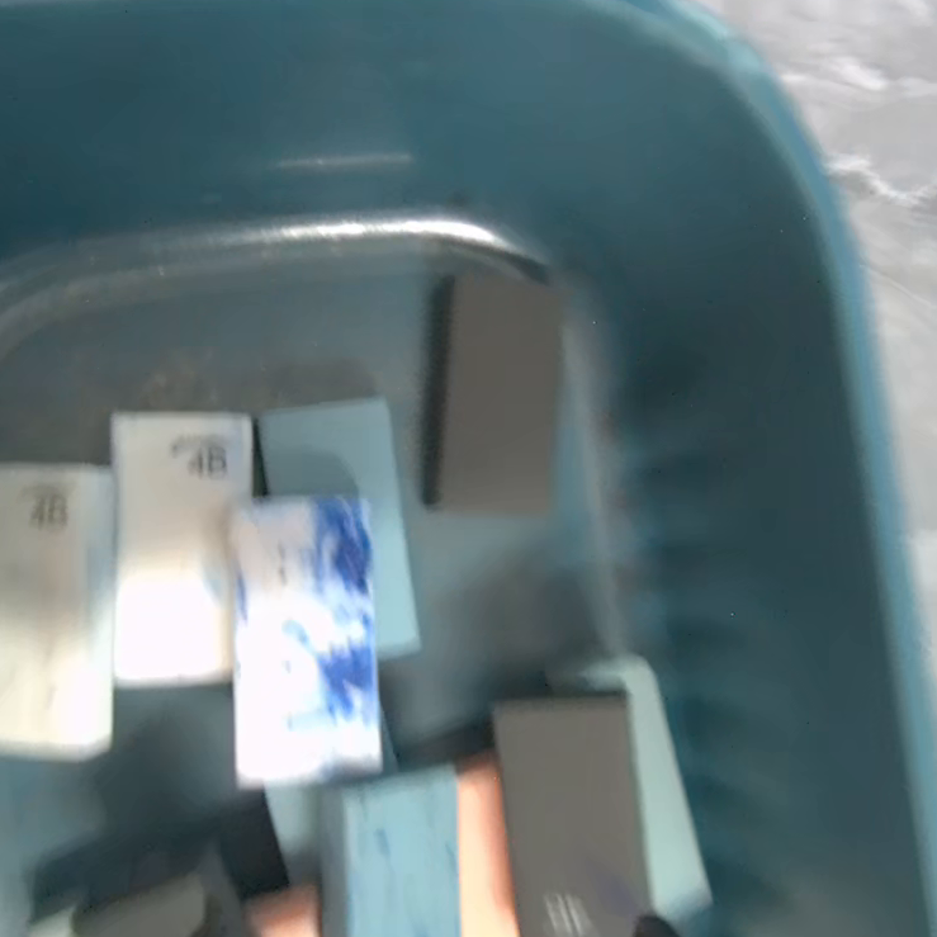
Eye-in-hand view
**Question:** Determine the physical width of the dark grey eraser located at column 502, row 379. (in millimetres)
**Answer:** 24

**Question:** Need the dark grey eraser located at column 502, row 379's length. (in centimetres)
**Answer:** 4.4

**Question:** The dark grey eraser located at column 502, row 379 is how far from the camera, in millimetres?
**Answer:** 166

